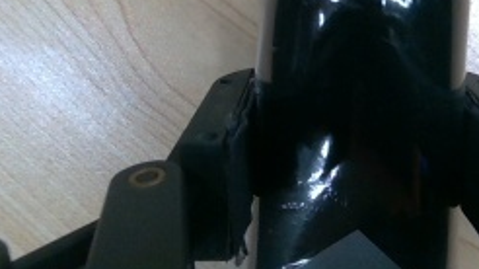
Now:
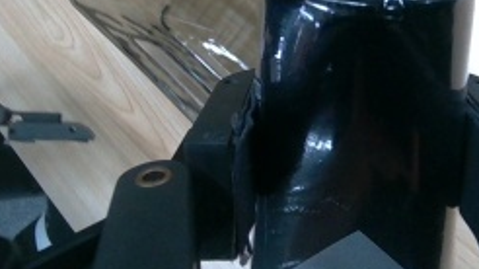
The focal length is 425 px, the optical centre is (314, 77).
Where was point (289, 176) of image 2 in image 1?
moved
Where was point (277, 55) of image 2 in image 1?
moved
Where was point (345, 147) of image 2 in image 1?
moved
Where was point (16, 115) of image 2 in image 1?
out of view
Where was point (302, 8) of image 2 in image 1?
moved
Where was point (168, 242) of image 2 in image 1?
on the gripper
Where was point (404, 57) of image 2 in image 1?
moved
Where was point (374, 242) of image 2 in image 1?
moved
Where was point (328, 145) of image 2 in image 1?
moved
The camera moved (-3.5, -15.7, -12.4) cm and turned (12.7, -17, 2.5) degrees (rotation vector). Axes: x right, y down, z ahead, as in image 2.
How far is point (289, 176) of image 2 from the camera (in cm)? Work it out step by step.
In image 1: it moved, so can't triangulate
Estimated depth ≈ 7.9 cm
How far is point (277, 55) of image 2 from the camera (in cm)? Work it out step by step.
In image 1: it moved, so can't triangulate
Estimated depth ≈ 7.7 cm
